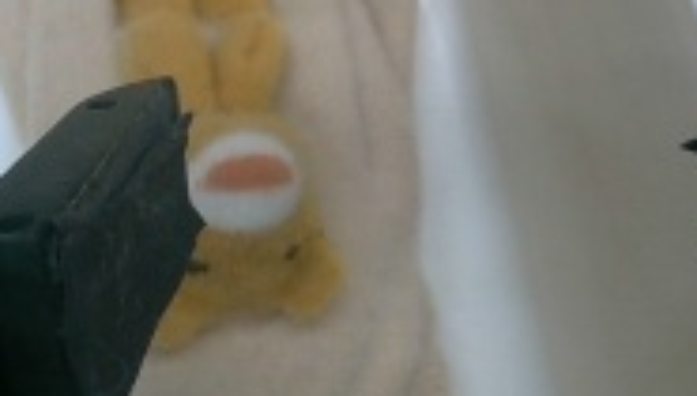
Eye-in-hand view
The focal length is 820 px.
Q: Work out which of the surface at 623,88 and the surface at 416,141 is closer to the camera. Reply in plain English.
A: Measured from the camera, the closer of the surface at 623,88 and the surface at 416,141 is the surface at 623,88.
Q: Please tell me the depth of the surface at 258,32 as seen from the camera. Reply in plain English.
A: Looking through the camera, the surface at 258,32 is about 18.2 centimeters away.
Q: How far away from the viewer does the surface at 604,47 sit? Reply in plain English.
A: As far as I can tell, the surface at 604,47 is 16.3 centimeters from the camera.
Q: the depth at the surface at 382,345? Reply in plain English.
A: The surface at 382,345 sits 18.6 centimeters from the camera.
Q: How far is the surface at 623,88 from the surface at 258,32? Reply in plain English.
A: The surface at 623,88 and the surface at 258,32 are 8.0 centimeters apart.
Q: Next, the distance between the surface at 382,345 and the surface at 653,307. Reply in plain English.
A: The real-world distance between the surface at 382,345 and the surface at 653,307 is approximately 5.9 centimeters.
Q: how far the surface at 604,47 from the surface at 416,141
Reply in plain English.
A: Between the surface at 604,47 and the surface at 416,141, the distance is 6.6 centimeters.
